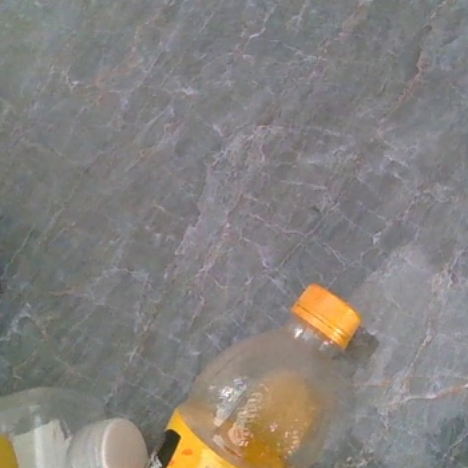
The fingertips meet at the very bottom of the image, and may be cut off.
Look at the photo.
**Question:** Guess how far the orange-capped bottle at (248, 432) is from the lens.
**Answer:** I'd say 20.7 centimeters.

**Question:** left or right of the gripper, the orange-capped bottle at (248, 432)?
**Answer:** I'm going with left.

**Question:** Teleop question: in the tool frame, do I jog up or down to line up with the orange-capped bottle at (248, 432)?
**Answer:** The gripper should go down.

